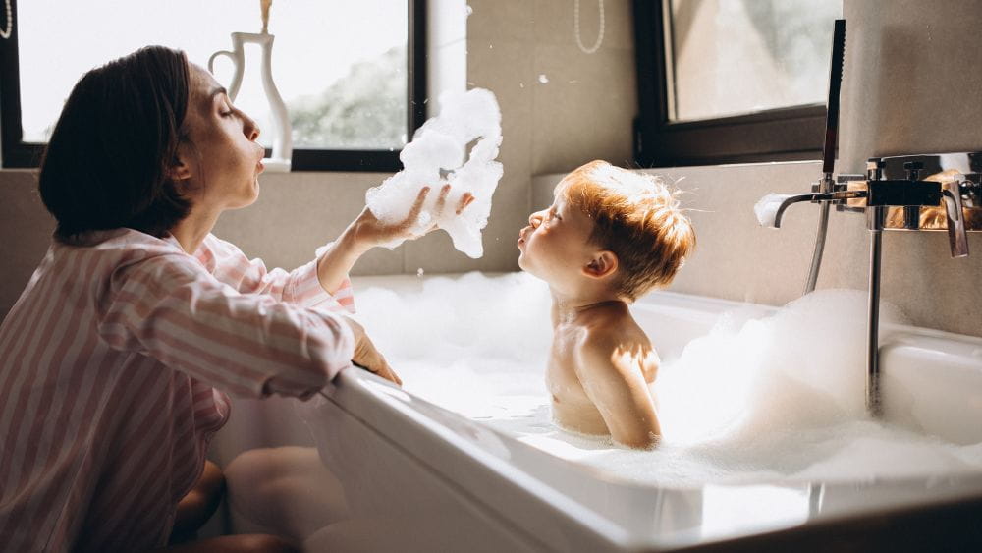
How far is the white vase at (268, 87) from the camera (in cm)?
223.6
